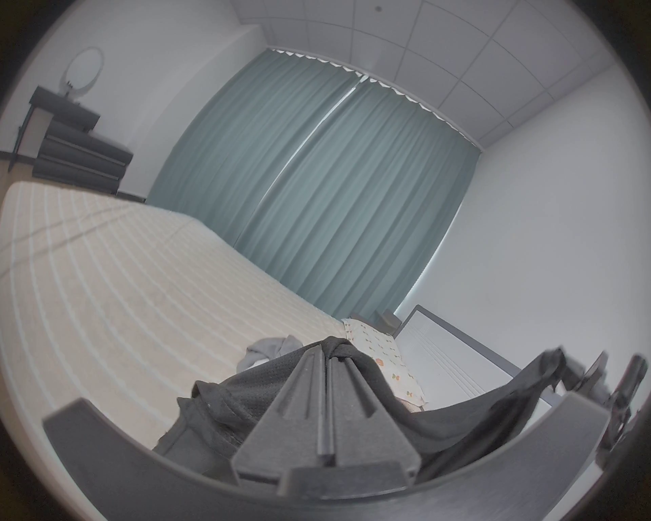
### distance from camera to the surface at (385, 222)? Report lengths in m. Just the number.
1.587

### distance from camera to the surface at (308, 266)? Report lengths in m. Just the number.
1.633

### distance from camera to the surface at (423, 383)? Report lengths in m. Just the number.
0.745

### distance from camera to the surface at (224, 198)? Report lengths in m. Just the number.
1.629

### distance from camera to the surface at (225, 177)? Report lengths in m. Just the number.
1.618

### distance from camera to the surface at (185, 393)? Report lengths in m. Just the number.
0.249

